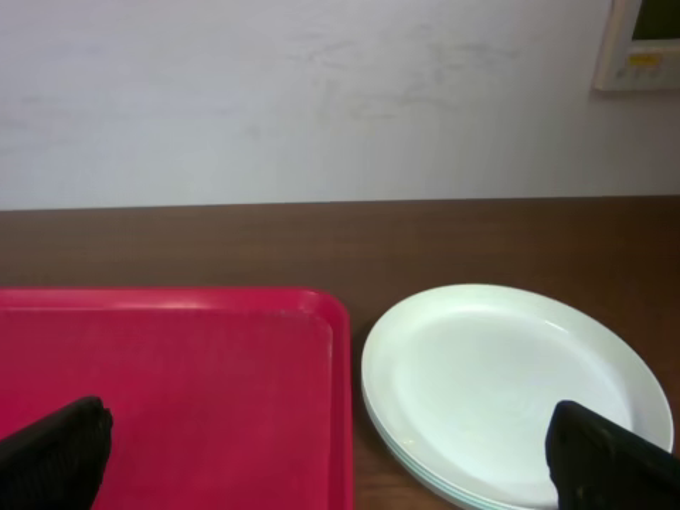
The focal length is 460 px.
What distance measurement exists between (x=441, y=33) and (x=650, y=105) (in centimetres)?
29.0

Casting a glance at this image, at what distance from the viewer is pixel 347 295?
0.437 meters

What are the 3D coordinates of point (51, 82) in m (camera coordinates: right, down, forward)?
(-0.350, -0.209, 0.541)

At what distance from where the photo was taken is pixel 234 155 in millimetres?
597

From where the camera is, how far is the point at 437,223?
573mm

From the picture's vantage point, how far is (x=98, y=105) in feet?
1.827

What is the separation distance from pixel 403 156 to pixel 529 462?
16.53 inches

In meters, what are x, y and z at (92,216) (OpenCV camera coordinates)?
(-0.329, -0.052, 0.599)

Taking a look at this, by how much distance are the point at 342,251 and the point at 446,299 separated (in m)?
0.162

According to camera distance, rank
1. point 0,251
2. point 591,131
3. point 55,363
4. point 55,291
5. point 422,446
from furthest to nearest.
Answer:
point 591,131, point 0,251, point 55,291, point 55,363, point 422,446

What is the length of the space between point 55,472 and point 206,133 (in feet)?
1.817

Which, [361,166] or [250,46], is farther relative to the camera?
[361,166]

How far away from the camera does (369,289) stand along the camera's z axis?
0.444 meters

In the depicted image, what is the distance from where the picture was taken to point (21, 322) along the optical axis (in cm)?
39.6

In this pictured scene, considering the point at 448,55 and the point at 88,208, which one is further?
the point at 88,208

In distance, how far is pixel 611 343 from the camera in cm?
34.3

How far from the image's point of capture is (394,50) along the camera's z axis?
0.543 metres

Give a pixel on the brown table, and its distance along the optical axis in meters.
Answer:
(301, 242), 0.530 meters
